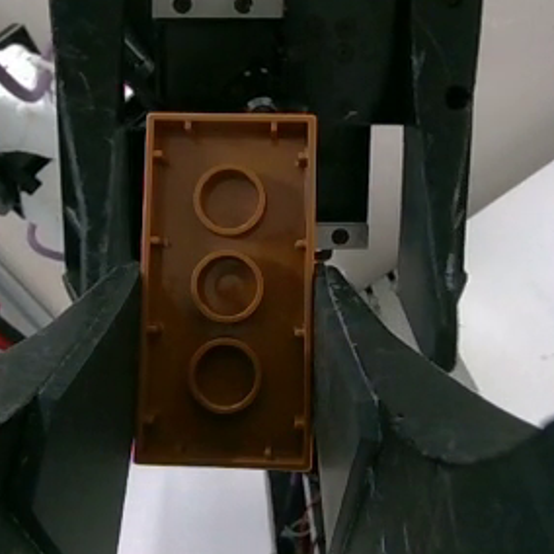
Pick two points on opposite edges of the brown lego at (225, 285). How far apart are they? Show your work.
Real size: about 6.3 cm
Endpoints: (223, 464), (228, 115)
Size in the image = sqrt((228 - 223)^2 + (464 - 115)^2) = 349 px
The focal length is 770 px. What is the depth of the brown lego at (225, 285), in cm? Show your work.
Distance from the camera = focal length * real size / size in the image = 770 * 6.3 / 349 = 13.9 cm
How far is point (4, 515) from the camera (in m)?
0.069
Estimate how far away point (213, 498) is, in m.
0.702
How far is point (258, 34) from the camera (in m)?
0.259
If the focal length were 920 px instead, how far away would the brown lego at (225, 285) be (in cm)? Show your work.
Distance from the camera = focal length * real size / size in the image = 920 * 6.3 / 349 = 16.6 cm
